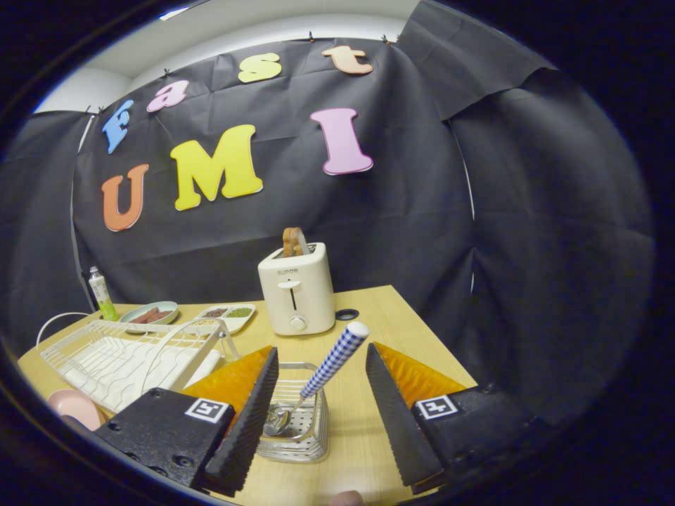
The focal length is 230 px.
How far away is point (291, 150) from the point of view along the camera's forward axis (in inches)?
26.60

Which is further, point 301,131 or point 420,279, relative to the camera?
point 420,279

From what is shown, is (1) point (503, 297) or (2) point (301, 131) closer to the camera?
(1) point (503, 297)

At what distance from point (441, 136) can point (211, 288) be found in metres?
1.061

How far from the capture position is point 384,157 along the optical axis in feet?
2.331

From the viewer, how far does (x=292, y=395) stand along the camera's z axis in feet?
0.748

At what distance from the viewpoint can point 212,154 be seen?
640 millimetres

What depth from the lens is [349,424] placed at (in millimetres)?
176

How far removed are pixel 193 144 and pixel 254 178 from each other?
0.324 meters

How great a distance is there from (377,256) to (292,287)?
1.447 feet

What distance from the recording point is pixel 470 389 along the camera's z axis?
0.064 m

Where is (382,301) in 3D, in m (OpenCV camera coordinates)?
(0.106, 0.126, 0.506)

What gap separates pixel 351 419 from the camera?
183 millimetres

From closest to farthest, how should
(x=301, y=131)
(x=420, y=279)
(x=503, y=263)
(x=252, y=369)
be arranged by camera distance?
(x=252, y=369) → (x=503, y=263) → (x=301, y=131) → (x=420, y=279)

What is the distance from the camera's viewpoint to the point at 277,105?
0.638 metres

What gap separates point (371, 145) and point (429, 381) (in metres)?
0.795

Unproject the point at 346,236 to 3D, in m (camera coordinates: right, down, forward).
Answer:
(0.031, -0.062, 0.740)

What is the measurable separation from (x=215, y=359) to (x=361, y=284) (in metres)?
0.557

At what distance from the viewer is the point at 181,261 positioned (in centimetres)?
67.7

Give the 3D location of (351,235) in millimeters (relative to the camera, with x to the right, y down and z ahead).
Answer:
(48, -65, 742)

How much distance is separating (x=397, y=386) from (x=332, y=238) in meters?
0.664

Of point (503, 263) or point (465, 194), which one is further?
point (465, 194)

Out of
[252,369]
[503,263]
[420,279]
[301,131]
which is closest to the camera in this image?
[252,369]
